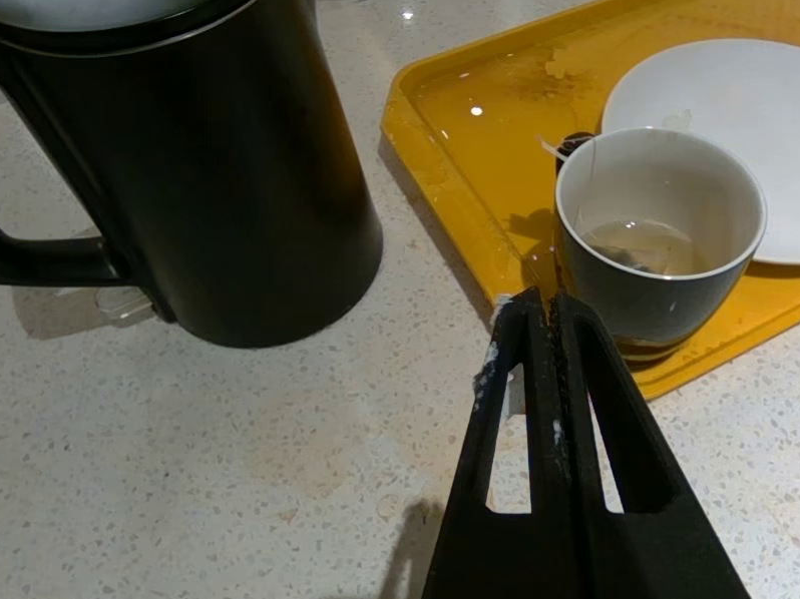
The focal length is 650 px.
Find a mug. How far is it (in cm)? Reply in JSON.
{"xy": [661, 201], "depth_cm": 33.1}
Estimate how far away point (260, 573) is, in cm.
29.9
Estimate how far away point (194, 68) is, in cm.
23.3
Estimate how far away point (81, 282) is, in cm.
32.7
